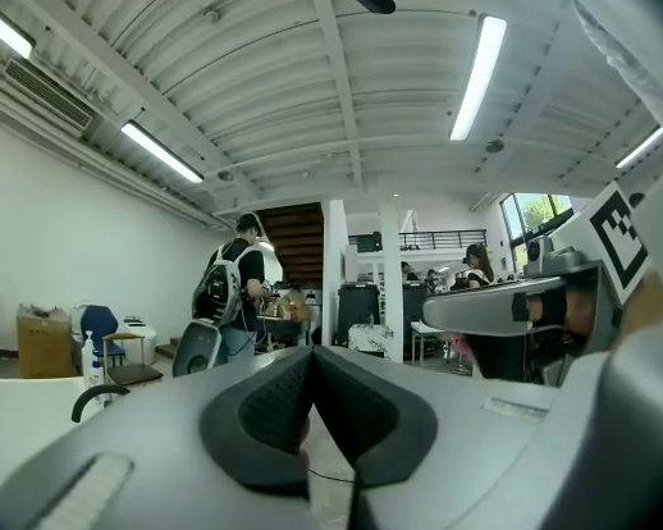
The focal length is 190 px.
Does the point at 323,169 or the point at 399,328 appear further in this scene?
the point at 323,169

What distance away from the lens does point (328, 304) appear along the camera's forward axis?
2.844 metres

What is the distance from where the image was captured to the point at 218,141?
6.033 feet

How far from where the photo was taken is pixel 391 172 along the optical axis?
2.585 m

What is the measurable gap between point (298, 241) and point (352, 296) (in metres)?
1.830

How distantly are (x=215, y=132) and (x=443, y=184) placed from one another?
10.118 feet

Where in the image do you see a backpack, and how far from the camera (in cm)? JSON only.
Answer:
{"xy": [237, 291], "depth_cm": 117.6}

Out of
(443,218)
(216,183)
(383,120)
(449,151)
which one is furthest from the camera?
(443,218)

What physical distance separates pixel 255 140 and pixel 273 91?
0.709 meters

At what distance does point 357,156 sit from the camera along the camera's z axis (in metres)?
2.067

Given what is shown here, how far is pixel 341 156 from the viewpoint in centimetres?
231.4

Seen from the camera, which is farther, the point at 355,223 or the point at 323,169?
the point at 355,223

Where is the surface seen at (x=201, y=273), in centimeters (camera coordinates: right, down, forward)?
(-276.5, 21.0, 361.1)

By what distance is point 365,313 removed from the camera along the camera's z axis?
2.650 m

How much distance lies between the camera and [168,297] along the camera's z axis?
2.794 m

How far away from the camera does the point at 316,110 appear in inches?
62.74

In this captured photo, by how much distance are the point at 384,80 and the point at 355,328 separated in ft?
7.835

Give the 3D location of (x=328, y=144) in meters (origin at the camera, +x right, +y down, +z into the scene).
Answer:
(-0.015, -1.261, 1.800)
